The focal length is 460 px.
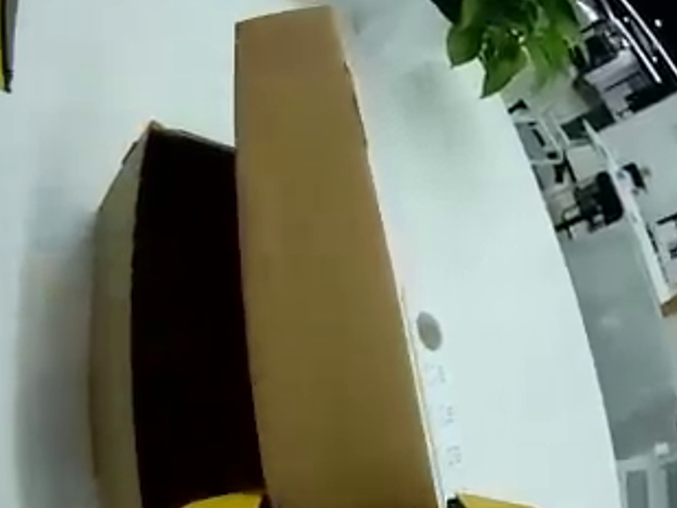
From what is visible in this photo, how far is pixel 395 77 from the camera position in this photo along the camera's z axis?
2.221ft

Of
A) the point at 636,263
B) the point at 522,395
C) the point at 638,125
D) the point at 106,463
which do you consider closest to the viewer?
the point at 106,463

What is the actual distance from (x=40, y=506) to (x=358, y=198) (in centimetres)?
21.9

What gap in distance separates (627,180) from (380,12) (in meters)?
3.908

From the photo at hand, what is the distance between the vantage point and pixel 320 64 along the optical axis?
0.152 meters

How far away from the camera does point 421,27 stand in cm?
60.4

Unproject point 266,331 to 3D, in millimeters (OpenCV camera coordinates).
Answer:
(-18, 19, 113)

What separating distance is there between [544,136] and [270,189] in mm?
3213

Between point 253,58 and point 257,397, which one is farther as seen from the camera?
point 253,58

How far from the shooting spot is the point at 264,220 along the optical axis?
0.127 m

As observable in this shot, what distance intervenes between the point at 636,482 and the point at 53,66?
215.2cm

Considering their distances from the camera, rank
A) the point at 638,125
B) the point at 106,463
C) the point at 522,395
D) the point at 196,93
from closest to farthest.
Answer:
the point at 106,463, the point at 196,93, the point at 522,395, the point at 638,125

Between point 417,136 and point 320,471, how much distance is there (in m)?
0.592

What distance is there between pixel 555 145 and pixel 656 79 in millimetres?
3882

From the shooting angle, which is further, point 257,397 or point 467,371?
point 467,371

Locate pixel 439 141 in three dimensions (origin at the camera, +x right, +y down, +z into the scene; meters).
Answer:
(0.154, -0.175, 0.685)

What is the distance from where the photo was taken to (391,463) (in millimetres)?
97

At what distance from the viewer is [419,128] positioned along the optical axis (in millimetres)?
652

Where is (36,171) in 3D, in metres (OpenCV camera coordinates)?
(-0.193, -0.057, 0.247)

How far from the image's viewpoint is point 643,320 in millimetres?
1002

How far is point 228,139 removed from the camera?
37.9 centimetres

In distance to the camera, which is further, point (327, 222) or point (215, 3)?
point (215, 3)

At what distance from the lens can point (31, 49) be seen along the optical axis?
0.272 meters
